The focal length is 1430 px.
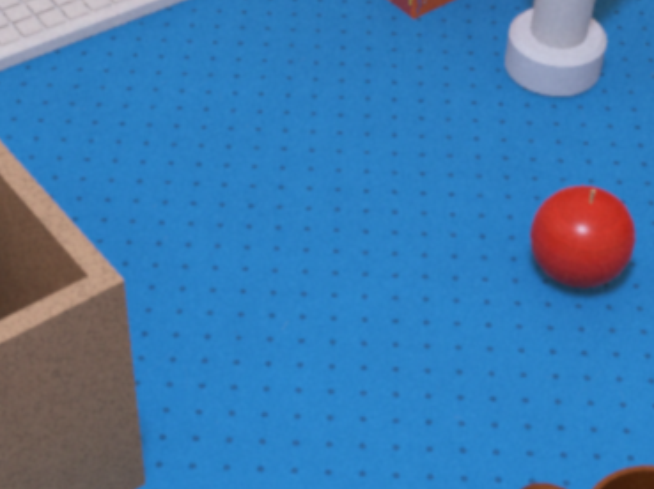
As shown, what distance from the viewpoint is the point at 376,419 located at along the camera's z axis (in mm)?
836

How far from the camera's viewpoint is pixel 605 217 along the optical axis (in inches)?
34.49

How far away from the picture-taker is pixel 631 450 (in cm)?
82.7

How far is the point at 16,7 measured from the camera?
1.070 metres

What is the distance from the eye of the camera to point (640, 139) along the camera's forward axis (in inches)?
39.96

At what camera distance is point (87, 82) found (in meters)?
1.039

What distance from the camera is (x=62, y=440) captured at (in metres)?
0.724
